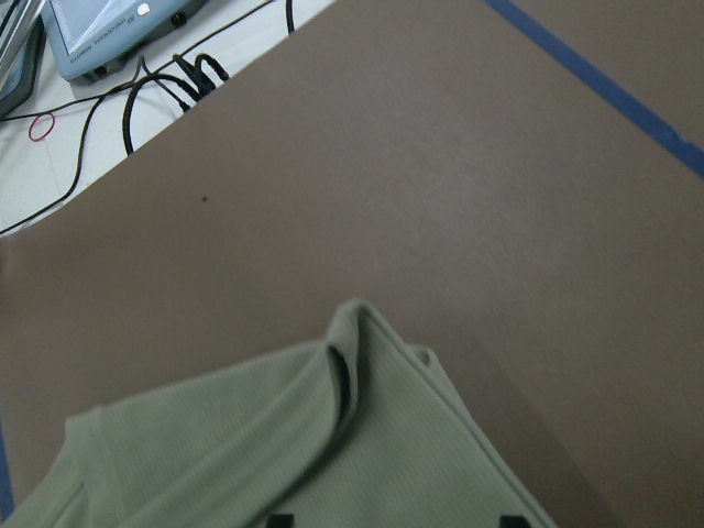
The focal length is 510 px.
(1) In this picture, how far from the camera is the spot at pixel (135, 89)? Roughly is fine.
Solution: 40 cm
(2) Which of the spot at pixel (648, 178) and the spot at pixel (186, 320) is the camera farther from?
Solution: The spot at pixel (186, 320)
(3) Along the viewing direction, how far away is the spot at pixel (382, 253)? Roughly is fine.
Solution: 27 cm
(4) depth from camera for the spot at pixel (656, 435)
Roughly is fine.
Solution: 20 cm
